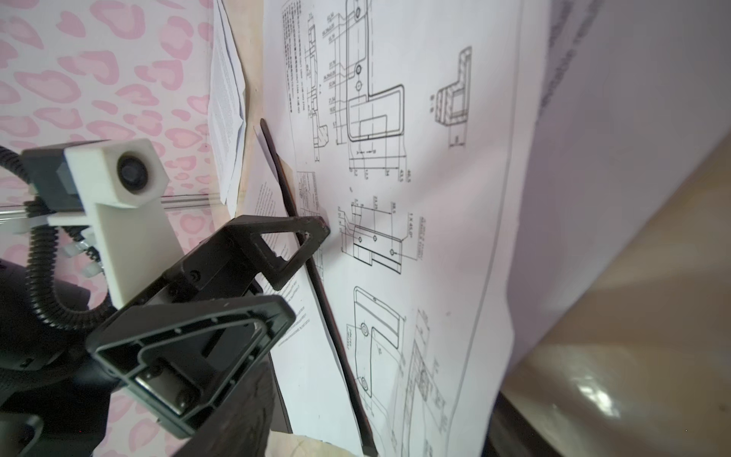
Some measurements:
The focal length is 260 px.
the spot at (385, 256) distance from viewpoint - 0.14 meters
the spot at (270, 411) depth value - 0.09 meters
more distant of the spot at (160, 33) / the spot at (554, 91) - the spot at (160, 33)
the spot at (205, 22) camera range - 0.43 meters
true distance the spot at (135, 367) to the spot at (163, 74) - 0.58 meters
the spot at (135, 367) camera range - 0.11 meters
